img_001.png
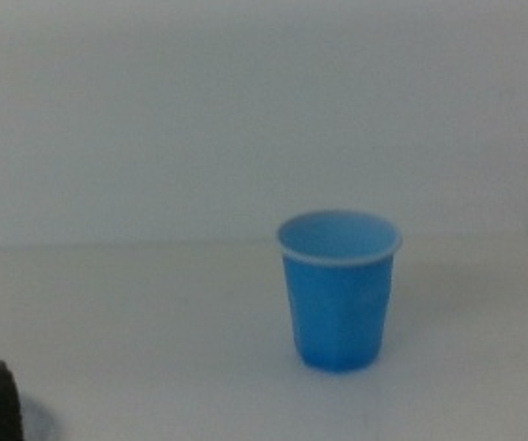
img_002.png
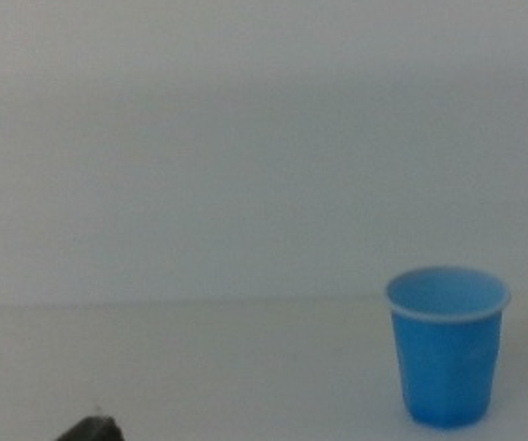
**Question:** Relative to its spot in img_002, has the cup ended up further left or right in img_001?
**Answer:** Left

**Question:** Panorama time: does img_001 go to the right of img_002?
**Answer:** Yes

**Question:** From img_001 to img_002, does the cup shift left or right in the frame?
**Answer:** Right

